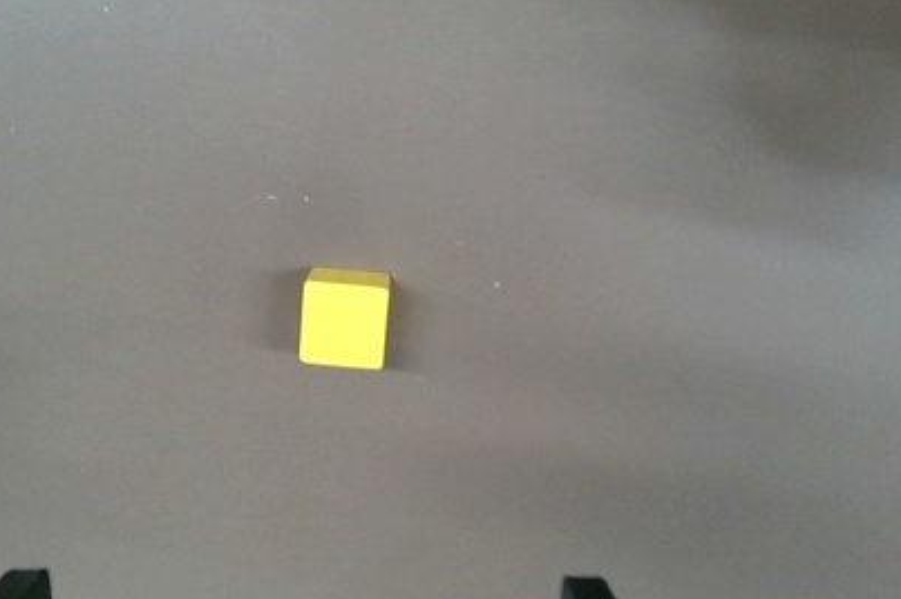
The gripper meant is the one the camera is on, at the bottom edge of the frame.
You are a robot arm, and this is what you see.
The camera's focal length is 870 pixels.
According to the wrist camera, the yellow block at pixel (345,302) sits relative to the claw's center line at 0.3in up.
